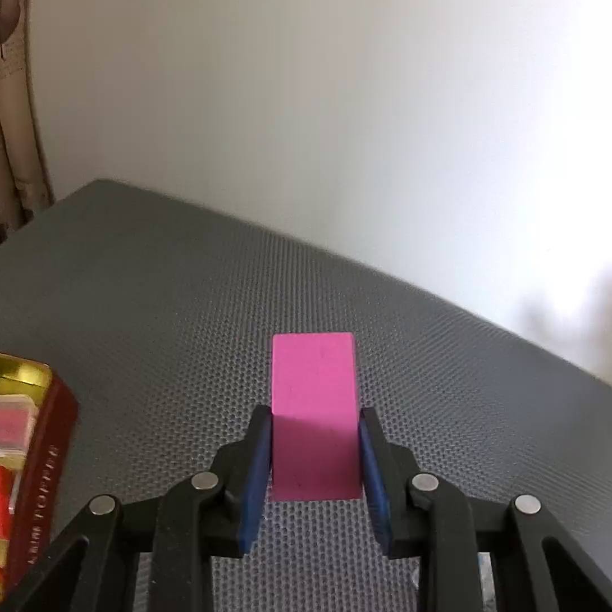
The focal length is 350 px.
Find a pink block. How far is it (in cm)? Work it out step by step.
Position in the image: (314, 385)
Opposite edges: (275, 417), (358, 415)
Apparent size = √((358 − 275)² + (417 − 415)²) = 83 px
Real size ≈ 2.8 cm
Depth = focal length × real size ÷ apparent size = 350 × 2.8 ÷ 83 = 11.8 cm
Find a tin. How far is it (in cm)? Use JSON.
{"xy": [39, 475], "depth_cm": 16.3}
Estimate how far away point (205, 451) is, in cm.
22.6
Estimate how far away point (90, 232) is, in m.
0.364
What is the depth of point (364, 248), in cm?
44.5
